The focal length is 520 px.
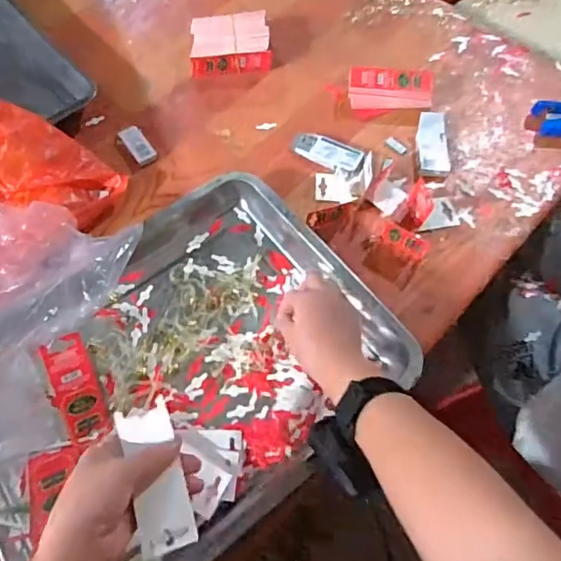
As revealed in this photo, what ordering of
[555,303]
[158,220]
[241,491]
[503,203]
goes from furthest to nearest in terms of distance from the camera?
[555,303] → [503,203] → [158,220] → [241,491]

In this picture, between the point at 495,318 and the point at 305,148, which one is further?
the point at 495,318

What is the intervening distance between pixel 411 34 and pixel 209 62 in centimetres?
34.1

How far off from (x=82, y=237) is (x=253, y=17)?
451mm

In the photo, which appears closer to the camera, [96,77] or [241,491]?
[241,491]

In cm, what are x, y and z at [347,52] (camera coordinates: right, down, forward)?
(10.6, -37.2, 82.9)

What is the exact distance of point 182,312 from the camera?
63.8cm

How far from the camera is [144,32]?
0.83 meters

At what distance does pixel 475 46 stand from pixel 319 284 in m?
0.54

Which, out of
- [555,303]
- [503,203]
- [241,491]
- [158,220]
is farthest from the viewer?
[555,303]

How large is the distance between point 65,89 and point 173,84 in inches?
6.55

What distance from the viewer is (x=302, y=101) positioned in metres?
0.78

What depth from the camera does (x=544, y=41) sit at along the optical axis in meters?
0.90

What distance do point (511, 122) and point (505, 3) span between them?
0.29 metres

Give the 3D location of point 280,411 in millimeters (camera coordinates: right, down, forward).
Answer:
(-4, 140, 602)

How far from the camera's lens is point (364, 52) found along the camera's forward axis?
832 millimetres

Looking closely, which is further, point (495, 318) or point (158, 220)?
point (495, 318)

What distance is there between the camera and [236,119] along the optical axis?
76.9cm

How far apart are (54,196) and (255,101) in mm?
333

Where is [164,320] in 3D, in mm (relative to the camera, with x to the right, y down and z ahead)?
(-143, 47, 632)

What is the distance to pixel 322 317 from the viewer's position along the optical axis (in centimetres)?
55.3

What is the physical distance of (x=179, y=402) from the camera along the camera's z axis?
0.60m

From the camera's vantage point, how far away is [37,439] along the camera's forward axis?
21.97 inches
